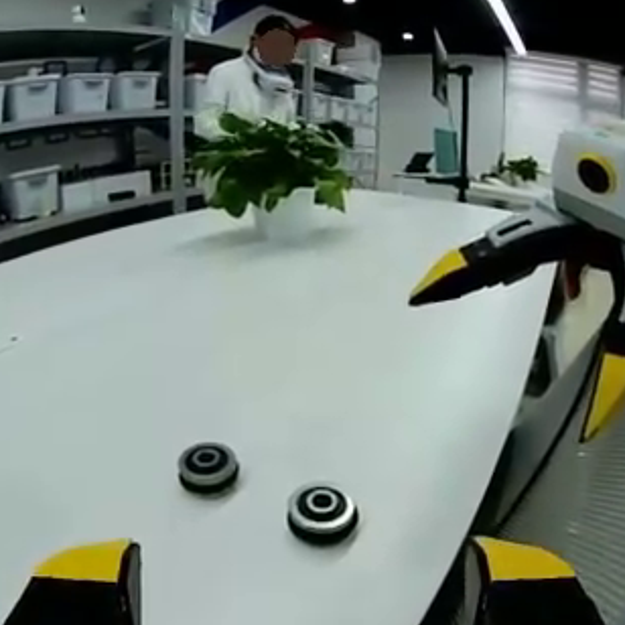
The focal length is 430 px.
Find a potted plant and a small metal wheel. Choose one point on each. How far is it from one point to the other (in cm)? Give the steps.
Potted plant: pixel (274, 169), depth ≈ 86.4 cm
Small metal wheel: pixel (323, 514), depth ≈ 24.7 cm
Gap in the image plane ≈ 49.7 cm
Depth gap = 86.4 − 24.7 = 61.7 cm
Distance = √(gap in the image plane² + depth gap²) = √(49.7² + 61.7²) = 79.2 cm
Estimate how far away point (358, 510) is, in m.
0.27
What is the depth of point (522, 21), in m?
3.46
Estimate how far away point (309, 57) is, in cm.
315.4
